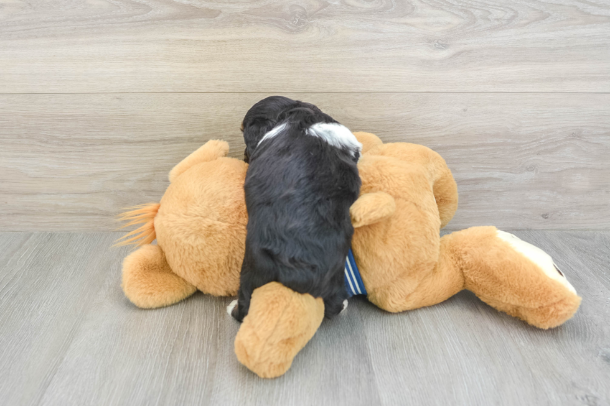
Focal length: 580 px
From the camera's viewpoint, is point (435, 138) closer in than the tan teddy bear? Answer yes or no. no
Note to self: check how much farther point (127, 30) is from the camera than point (518, 267). 11.3 centimetres
Depth comparison between the black puppy and point (604, 312): which is farther? point (604, 312)
I need the actual distance from the black puppy located at (297, 201) to the tan teddy bear located at (374, 266), not the on-screen one. 13.9 centimetres
